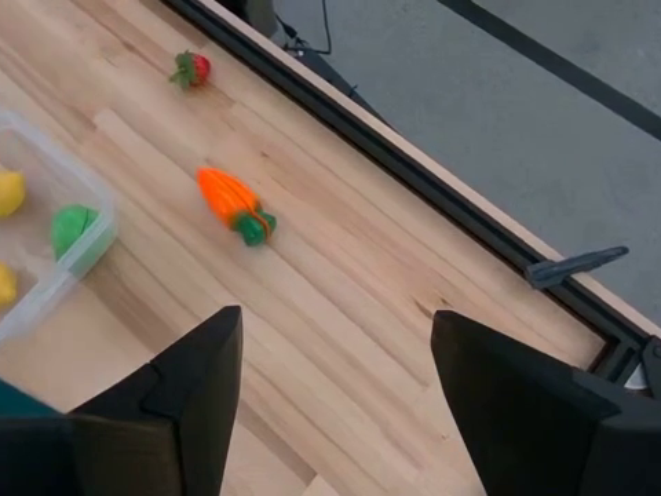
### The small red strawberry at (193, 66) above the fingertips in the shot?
yes

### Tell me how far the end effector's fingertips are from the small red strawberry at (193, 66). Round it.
42 centimeters

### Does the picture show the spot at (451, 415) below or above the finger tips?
below

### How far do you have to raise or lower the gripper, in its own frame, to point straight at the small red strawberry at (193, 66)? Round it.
up: 7 centimeters

